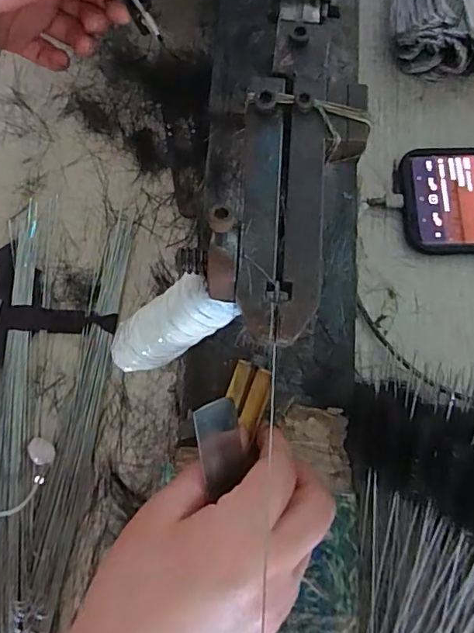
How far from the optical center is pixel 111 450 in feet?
1.137

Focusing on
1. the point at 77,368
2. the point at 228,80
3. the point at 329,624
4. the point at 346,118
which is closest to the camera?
the point at 346,118

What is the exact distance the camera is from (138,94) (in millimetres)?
375

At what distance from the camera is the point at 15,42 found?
32.2 centimetres

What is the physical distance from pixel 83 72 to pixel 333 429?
1.053ft

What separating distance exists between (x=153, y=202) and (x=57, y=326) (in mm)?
109

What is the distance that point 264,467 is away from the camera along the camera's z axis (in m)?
0.252

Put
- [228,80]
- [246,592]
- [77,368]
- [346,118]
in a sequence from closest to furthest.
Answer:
1. [346,118]
2. [246,592]
3. [228,80]
4. [77,368]

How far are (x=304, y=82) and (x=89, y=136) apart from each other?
0.219 meters

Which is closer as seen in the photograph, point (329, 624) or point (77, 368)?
point (329, 624)

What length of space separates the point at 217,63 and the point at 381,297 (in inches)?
7.79

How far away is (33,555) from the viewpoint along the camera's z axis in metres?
0.335

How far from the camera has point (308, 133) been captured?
0.205 m

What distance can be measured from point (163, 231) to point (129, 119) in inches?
3.74

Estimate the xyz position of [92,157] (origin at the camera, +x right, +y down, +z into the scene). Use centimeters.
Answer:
(-10.9, -12.1, 37.0)

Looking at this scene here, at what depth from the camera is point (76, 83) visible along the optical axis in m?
0.377

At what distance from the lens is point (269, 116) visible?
0.208 meters

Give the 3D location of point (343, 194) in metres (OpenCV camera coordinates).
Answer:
(0.070, -0.081, 0.318)

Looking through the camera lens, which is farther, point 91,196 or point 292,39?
point 91,196

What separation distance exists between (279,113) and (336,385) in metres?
0.164

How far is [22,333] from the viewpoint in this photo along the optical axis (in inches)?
13.79

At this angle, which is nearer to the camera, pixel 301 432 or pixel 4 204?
pixel 301 432

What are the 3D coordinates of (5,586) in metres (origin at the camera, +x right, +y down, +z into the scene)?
(-0.136, 0.155, 0.335)
